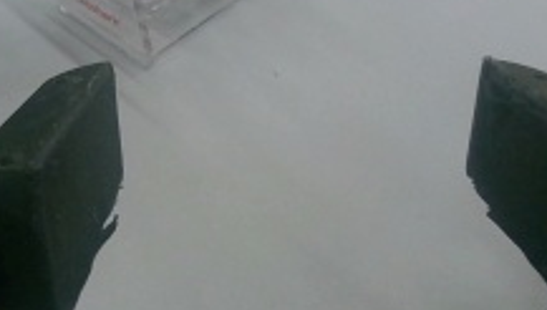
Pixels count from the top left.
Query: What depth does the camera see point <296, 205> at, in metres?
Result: Maybe 0.225 m.
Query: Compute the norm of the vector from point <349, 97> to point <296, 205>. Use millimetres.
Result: The distance is about 66 mm.
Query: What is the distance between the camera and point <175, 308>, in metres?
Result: 0.200 m from the camera.
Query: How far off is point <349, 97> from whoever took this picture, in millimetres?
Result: Roughly 261 mm from the viewpoint.
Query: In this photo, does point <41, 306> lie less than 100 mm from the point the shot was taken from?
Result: yes
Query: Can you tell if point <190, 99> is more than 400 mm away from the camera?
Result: no
